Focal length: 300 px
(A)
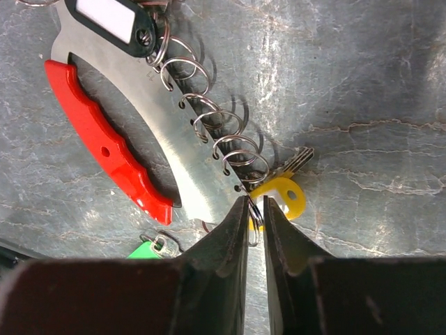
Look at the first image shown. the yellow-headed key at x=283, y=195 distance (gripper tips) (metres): 0.015
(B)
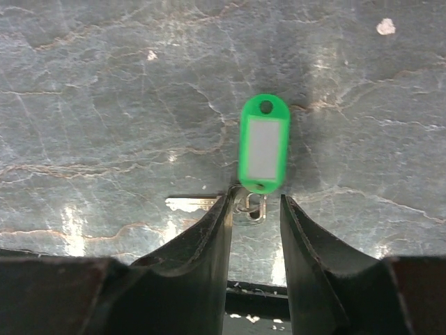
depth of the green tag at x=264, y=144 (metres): 0.122
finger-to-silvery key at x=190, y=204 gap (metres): 0.037
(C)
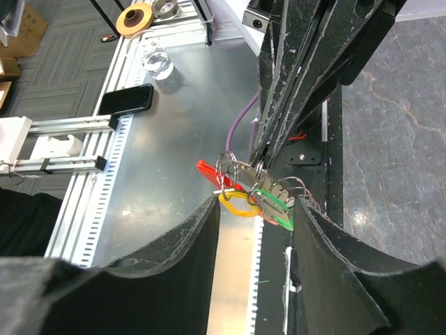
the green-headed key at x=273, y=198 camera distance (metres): 0.163
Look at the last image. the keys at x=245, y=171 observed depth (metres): 0.154
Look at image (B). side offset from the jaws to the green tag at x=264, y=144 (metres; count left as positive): -0.004
